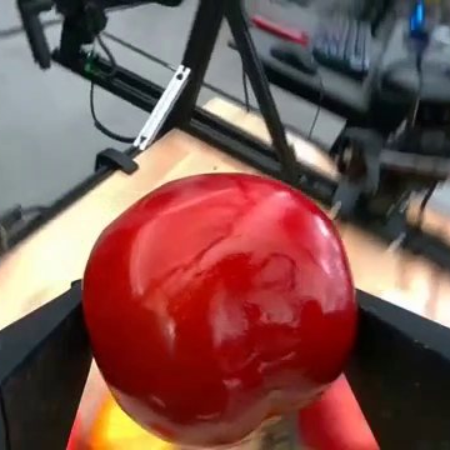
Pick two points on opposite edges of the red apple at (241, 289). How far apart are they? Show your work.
Physical span: about 5.8 cm
Opposite edges: (100, 373), (337, 233)
Span in pixels = sqrt((337 - 100)^2 + (373 - 233)^2) = 275 px
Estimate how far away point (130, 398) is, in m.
0.080
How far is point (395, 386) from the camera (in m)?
0.077
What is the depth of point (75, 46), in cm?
76.4
